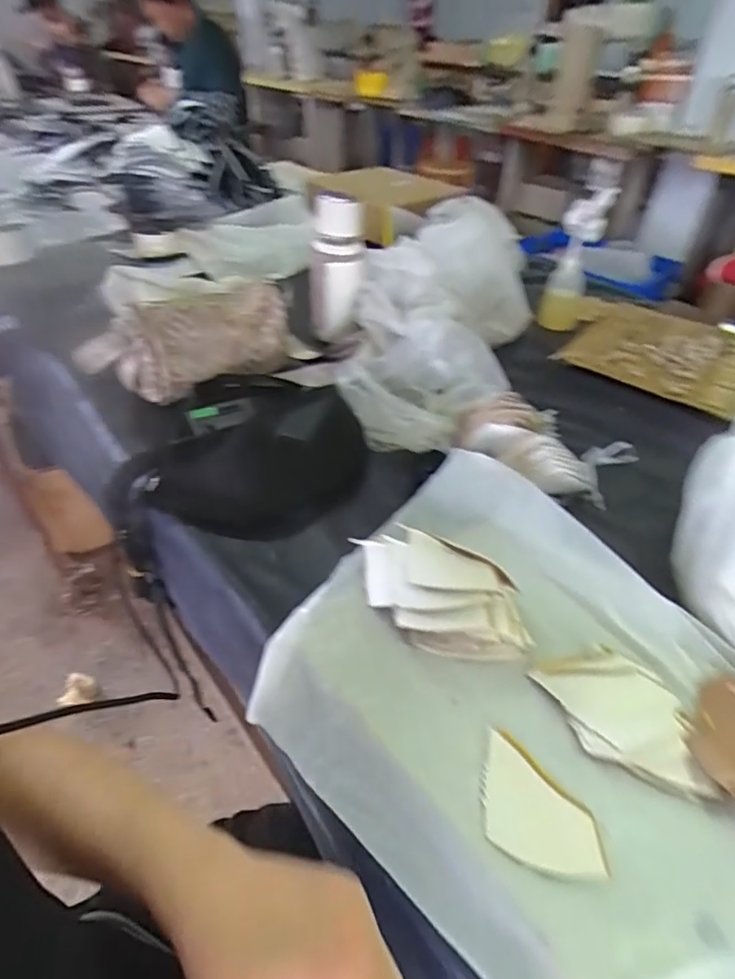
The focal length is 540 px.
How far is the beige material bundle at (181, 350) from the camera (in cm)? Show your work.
Opposite edges: (76, 365), (283, 299)
Actual size ~ 30.8 cm
Apparent size = sqrt((283 - 76)**2 + (365 - 299)**2) = 217 px
Distance from the camera = focal length * actual size / apparent size = 540 * 30.8 / 217 = 76.6 cm
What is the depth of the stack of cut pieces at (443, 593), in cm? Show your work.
Opposite edges: (363, 576), (532, 640)
Actual size ~ 16.2 cm
Apparent size = sqrt((532 - 363)**2 + (640 - 576)**2) = 181 px
Distance from the camera = focal length * actual size / apparent size = 540 * 16.2 / 181 = 48.3 cm
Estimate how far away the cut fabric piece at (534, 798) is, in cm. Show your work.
Opposite edges: (484, 763), (608, 877)
Actual size ~ 11.6 cm
Apparent size = sqrt((608 - 484)**2 + (877 - 763)**2) = 168 px
Distance from the camera = focal length * actual size / apparent size = 540 * 11.6 / 168 = 37.3 cm
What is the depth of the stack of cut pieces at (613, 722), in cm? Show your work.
Opposite edges: (528, 670), (721, 797)
Actual size ~ 17.5 cm
Apparent size = sqrt((721 - 528)**2 + (797 - 670)**2) = 231 px
Distance from the camera = focal length * actual size / apparent size = 540 * 17.5 / 231 = 40.9 cm
